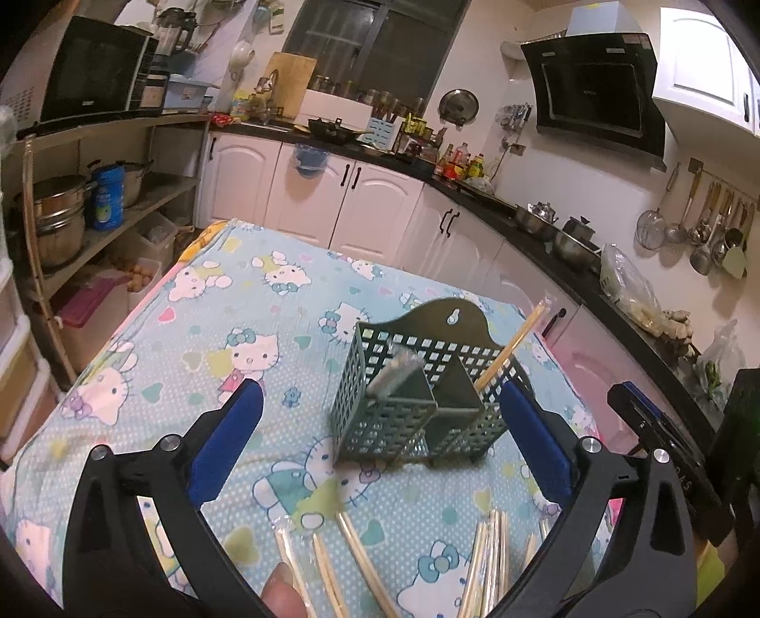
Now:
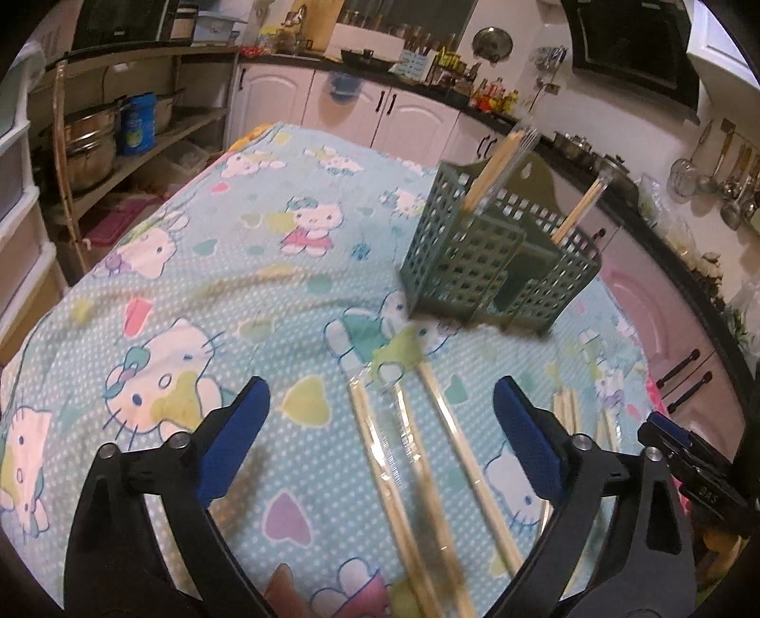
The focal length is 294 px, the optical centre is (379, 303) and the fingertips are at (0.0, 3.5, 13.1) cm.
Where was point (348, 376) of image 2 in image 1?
[274, 525]
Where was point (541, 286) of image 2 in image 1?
[465, 431]
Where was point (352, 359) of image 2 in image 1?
[278, 511]
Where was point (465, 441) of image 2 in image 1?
[377, 576]
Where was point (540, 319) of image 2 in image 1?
[471, 450]
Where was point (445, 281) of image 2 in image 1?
[363, 439]
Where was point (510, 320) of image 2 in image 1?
[437, 457]
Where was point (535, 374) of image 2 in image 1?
[461, 505]
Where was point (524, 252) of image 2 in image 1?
[440, 414]
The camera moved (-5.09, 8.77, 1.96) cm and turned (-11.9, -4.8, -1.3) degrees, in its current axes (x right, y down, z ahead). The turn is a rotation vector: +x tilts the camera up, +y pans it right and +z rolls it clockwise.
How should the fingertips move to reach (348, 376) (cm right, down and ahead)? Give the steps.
Same point in image 1: (274, 525)
Lens distortion: too large to triangulate
Depth by eye: about 19.5 cm
Right of the camera = (x - centre x) * depth / focal length = (348 - 379) * 19.5 / 294 = -2.1 cm
Down from the camera = (y - centre y) * depth / focal length = (376 - 303) * 19.5 / 294 = 4.8 cm
From the fingertips = (right, down, depth) - fingertips = (-2.1, 4.8, 19.5) - (0.0, 3.5, 13.1) = (-2.1, 1.3, 6.4) cm
Would closing now pinch that exact spot? no
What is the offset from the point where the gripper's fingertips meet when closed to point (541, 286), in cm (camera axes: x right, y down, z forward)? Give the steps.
Same point in image 1: (465, 431)
Lens distortion: too large to triangulate
Depth by eye: about 24.9 cm
Right of the camera: about 15.5 cm
Down from the camera: about -1.6 cm
From the fingertips = (right, down, depth) - fingertips = (15.5, -1.6, 24.9) - (0.0, 3.5, 13.1) = (15.5, -5.1, 11.8) cm
Would closing now pinch that exact spot? no
